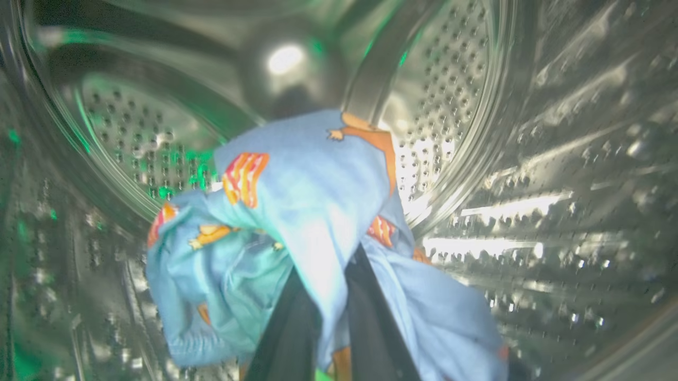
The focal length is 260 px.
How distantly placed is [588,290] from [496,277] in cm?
7.9

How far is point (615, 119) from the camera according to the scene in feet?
0.63

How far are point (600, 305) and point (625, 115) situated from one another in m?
0.14

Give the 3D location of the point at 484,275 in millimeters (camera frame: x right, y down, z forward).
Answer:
(152, 97, 268)

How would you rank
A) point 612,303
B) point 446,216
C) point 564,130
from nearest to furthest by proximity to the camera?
point 612,303 < point 564,130 < point 446,216

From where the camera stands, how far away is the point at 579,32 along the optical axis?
0.701 ft

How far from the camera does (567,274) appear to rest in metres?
0.20

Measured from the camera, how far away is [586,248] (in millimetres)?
194

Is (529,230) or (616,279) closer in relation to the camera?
(616,279)

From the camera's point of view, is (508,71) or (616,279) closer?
(616,279)

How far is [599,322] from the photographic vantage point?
16.8 centimetres

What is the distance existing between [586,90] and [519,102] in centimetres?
6.0

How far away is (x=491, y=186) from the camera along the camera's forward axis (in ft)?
0.95

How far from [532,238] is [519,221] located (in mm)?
21

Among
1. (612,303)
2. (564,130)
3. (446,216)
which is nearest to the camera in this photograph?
(612,303)

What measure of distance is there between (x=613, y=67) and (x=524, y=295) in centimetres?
19.9

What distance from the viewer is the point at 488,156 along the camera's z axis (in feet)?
0.97

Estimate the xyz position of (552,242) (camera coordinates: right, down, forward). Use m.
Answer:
(0.185, 0.052, 0.219)

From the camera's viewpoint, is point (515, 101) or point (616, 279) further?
point (515, 101)

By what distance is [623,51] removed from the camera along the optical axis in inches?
7.27

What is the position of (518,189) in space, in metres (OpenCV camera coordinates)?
(0.183, 0.007, 0.262)

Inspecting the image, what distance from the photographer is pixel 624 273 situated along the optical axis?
0.547 ft

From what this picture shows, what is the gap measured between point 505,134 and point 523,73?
63mm
